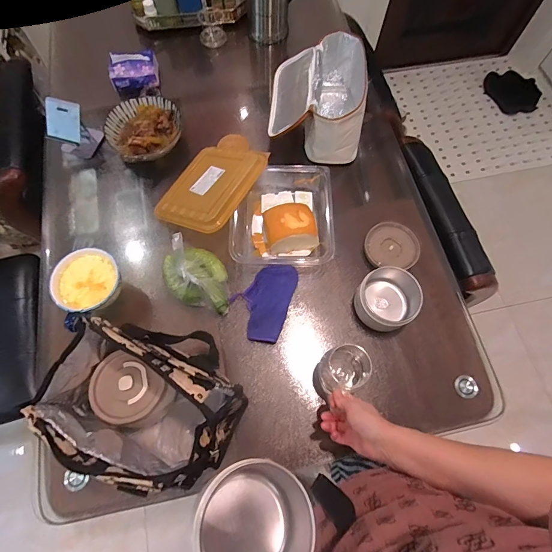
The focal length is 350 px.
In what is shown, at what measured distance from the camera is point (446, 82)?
1.839 metres

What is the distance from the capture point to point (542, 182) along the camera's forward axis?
1771mm

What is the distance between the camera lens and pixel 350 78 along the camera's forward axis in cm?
88.7

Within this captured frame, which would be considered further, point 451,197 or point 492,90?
point 492,90

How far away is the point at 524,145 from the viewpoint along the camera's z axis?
168.0cm

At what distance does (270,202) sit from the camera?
0.806m

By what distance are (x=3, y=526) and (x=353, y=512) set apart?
1.435 m

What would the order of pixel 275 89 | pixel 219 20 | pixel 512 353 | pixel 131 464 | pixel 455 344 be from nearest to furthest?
pixel 131 464
pixel 455 344
pixel 275 89
pixel 219 20
pixel 512 353

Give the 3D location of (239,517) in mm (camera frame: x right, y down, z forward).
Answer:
(-40, 269, 389)

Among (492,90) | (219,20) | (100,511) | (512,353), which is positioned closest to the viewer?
(100,511)

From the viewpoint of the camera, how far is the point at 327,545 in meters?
0.426

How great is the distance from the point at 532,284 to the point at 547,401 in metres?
0.802

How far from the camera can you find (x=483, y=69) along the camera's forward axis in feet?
6.109

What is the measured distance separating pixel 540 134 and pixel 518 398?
1.277 metres

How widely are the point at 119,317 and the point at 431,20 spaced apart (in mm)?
2054

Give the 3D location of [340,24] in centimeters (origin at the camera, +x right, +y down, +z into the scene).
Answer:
(19.7, -76.9, 106.8)

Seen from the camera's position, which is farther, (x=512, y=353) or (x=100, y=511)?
(x=512, y=353)

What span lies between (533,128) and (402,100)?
64.5 cm

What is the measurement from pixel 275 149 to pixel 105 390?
0.733m

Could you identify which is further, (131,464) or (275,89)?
(275,89)

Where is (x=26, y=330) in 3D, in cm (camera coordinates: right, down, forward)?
(-73.2, 16.1, 102.3)

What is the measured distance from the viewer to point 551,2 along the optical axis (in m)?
1.713

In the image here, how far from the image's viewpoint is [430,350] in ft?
2.336
